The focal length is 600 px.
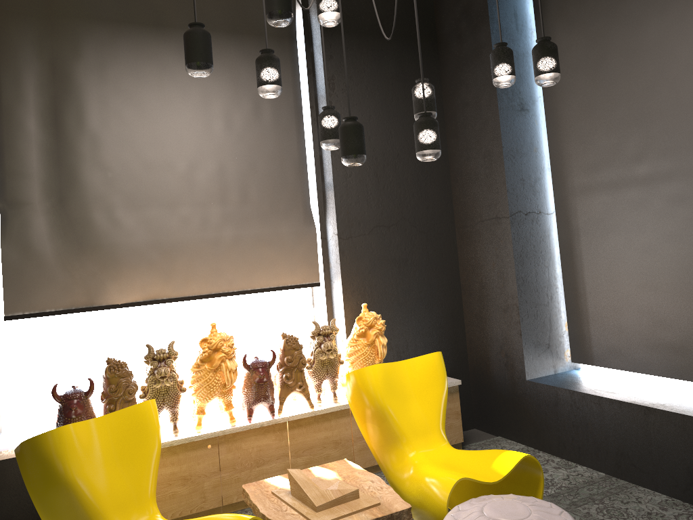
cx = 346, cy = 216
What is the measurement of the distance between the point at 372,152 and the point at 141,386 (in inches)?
95.6

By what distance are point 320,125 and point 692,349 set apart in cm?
266

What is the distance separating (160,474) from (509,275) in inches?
108

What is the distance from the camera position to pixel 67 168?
4.00 metres

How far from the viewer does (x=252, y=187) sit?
15.0ft

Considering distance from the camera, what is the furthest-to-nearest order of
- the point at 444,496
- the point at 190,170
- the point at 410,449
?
1. the point at 190,170
2. the point at 410,449
3. the point at 444,496

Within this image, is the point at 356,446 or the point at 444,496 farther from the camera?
the point at 356,446

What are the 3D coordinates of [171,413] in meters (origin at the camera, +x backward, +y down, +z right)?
(-3.61, 1.19, -1.05)

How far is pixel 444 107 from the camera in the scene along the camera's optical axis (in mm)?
5132

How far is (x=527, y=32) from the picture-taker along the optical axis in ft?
15.5

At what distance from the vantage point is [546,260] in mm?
4594

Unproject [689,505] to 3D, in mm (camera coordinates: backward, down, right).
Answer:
(-3277, 1581, 1877)

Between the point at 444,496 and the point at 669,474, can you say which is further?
the point at 669,474

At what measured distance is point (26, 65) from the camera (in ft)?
13.0

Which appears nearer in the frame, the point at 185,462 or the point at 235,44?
the point at 185,462

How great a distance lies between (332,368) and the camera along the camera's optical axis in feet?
13.3

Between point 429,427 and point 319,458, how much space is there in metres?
0.90

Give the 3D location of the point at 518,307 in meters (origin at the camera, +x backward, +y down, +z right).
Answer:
(-4.44, 0.68, 1.27)

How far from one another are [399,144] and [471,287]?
4.32 ft

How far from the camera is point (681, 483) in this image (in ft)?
10.9

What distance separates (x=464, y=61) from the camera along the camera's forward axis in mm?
4863

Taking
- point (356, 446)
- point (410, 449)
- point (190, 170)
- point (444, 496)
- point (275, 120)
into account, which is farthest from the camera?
point (275, 120)

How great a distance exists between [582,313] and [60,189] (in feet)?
12.4
